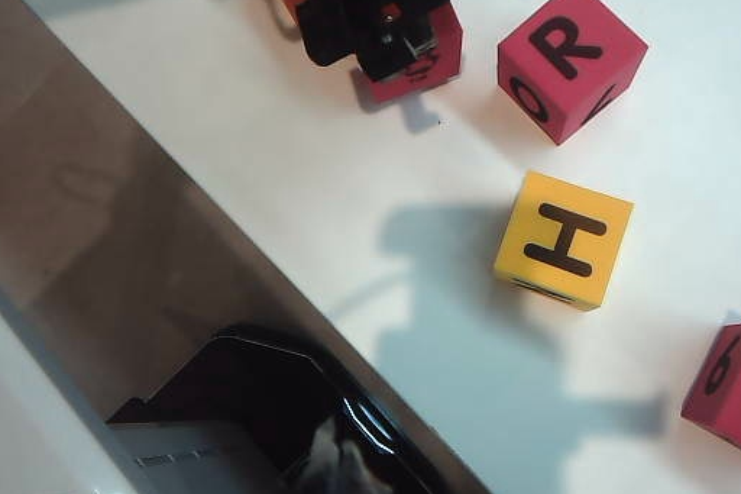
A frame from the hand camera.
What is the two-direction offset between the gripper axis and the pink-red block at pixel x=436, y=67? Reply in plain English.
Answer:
The alignment correction needed for the pink-red block at pixel x=436, y=67 in the tool frame is 2.2 cm to the right and 3.5 cm down.
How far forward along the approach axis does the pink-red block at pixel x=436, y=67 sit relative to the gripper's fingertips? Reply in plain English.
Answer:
Around 27.2 cm forward.
